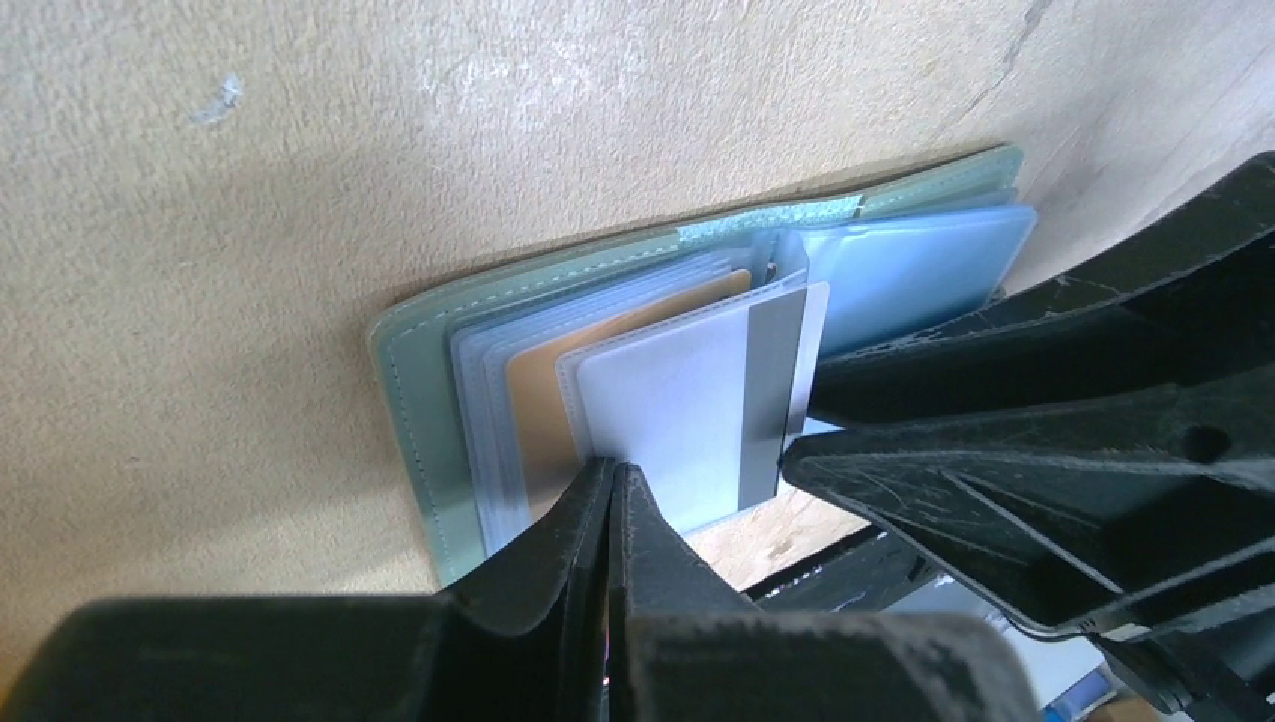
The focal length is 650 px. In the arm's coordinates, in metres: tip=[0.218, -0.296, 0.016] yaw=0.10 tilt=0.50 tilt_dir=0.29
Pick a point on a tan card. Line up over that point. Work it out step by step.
Tan card: at (546, 444)
Spot straight below the gripper: (590, 437)
Gap right in the image ≈ -0.014 m
Gap up in the image ≈ 0.015 m
Image right, in the arm's axes = (cos(yaw), sin(yaw)) = (cos(0.10), sin(0.10)) = (0.995, 0.100)
Image up, in the arm's axes = (-sin(yaw), cos(yaw)) = (-0.100, 0.995)
Move = gap right × image right + gap up × image up = -0.014 × (0.995, 0.100) + 0.015 × (-0.100, 0.995) = (-0.015, 0.014) m
Goal = tip + move = (0.218, -0.296) + (-0.015, 0.014) = (0.203, -0.282) m
Distance to move = √((-0.015)² + 0.014²) = 0.021 m
Lined up before the move (within 0.02 m)? 0.021 ≥ 0.02, so no
